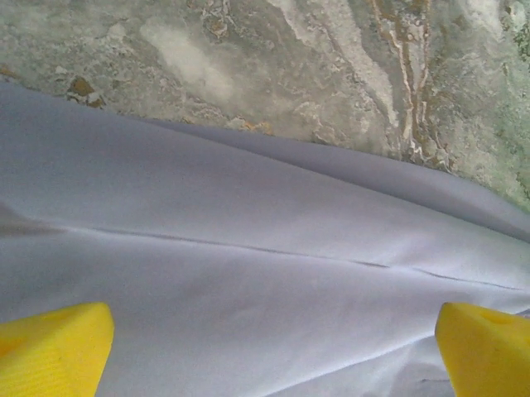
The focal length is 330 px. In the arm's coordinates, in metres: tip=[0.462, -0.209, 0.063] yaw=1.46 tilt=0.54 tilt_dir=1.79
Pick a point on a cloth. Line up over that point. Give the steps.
Cloth: at (260, 265)
Where the gripper would land: (228, 271)
Error right in the image ≈ 0.014 m
Error up in the image ≈ 0.000 m
Image right, in the arm's axes = (cos(yaw), sin(yaw)) = (cos(1.46), sin(1.46)) = (0.111, 0.994)
Image up, in the arm's axes = (-sin(yaw), cos(yaw)) = (-0.994, 0.111)
Move = error right × image right + error up × image up = 0.014 × (0.111, 0.994) + 0.000 × (-0.994, 0.111) = (0.002, 0.014) m
Target = tip + move = (0.462, -0.209) + (0.002, 0.014) = (0.464, -0.195) m
Length of the move = √(0.002² + 0.014²) = 0.014 m
Lined up already (within 0.02 m)? 0.014 < 0.02, so yes
